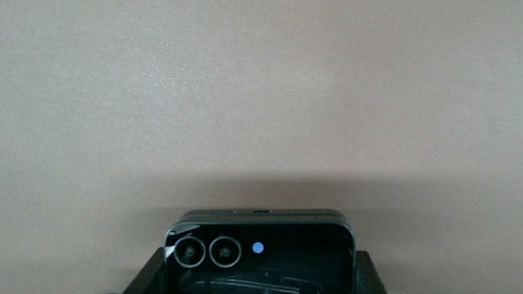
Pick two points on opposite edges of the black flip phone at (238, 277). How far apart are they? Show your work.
Real size ≈ 6.9 cm
Edges: (166, 277), (354, 277)
Size in pixels = 354 − 166 = 188 px
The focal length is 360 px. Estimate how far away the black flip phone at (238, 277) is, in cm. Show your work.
Depth = focal length × real size / size in pixels = 360 × 6.9 / 188 = 13.2 cm
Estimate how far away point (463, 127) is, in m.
0.190
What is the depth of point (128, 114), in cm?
17.5
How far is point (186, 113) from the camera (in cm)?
17.8
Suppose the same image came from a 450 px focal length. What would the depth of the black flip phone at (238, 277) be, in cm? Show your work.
Depth = focal length × real size / size in pixels = 450 × 6.9 / 188 = 16.5 cm
